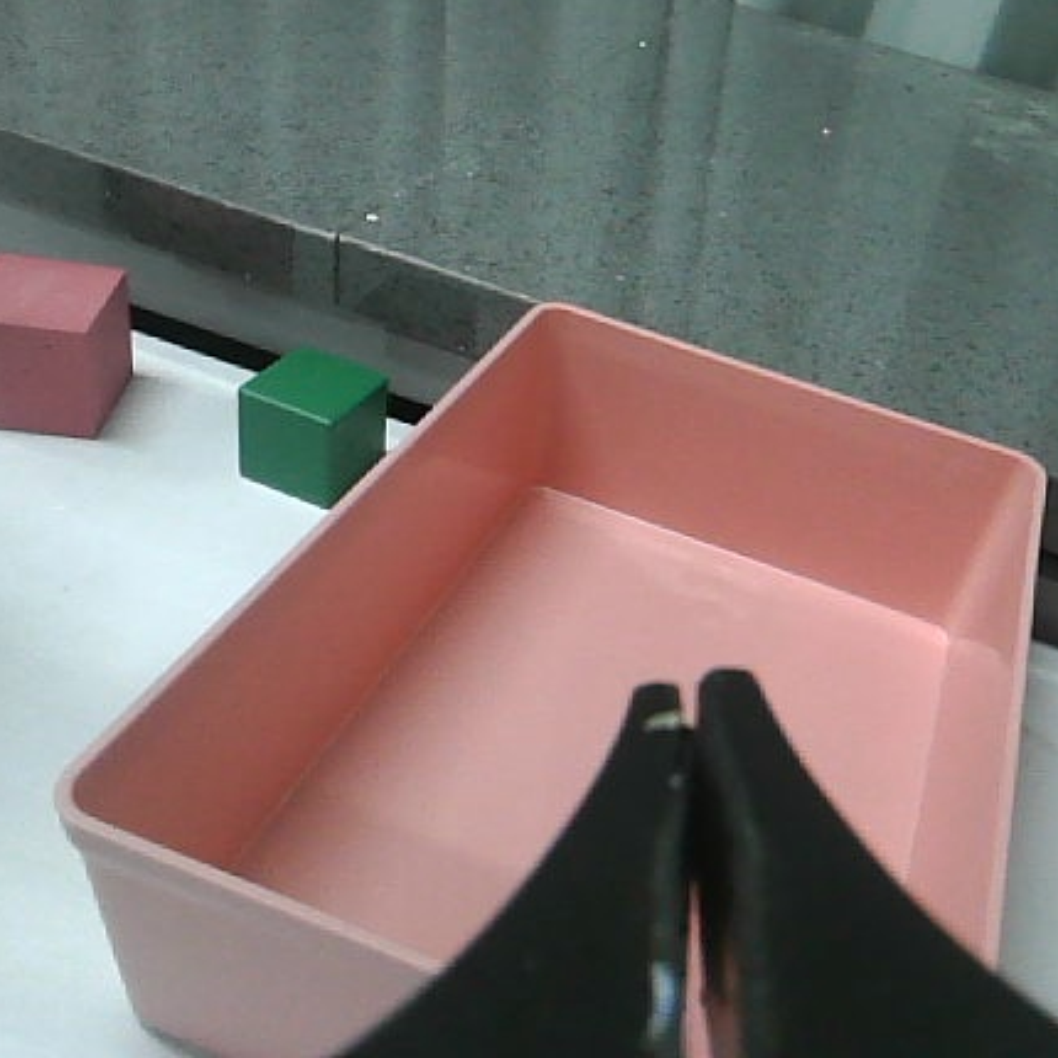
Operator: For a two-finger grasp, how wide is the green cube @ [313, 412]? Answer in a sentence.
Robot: It's about 0.065 metres across.
